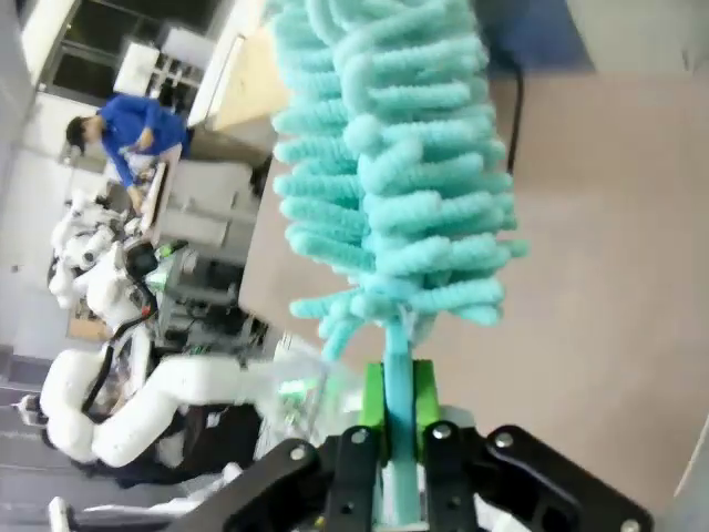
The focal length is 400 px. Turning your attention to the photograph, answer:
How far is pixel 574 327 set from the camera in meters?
0.49

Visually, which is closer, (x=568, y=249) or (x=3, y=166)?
(x=568, y=249)

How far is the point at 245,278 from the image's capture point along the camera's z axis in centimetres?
117.8

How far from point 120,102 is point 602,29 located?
2.52 m

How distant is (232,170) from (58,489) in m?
3.32

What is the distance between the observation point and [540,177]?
55.0 cm

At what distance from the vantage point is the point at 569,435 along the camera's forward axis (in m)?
0.46

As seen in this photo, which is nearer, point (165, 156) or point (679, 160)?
point (679, 160)

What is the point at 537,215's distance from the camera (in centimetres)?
55.0

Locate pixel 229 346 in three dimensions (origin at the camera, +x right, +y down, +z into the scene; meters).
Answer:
(-0.752, 0.456, 2.536)

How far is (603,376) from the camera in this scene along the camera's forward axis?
0.45 metres

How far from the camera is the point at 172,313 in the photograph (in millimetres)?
2240

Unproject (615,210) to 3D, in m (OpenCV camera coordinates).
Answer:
(0.368, -0.091, 0.457)

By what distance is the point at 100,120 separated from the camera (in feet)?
6.72

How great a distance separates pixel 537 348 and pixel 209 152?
108.42 inches

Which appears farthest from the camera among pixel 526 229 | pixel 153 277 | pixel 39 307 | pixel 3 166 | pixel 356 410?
pixel 39 307

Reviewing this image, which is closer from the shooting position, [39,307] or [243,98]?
[243,98]

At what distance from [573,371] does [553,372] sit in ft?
0.10

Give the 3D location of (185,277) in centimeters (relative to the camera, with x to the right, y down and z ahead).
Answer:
(-113.4, 0.7, 271.8)

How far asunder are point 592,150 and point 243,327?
7.799ft

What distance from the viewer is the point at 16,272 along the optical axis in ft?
13.79

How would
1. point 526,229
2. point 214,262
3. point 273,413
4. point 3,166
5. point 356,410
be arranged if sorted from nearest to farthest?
point 526,229, point 356,410, point 273,413, point 214,262, point 3,166

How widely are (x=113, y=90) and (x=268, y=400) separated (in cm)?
544.6
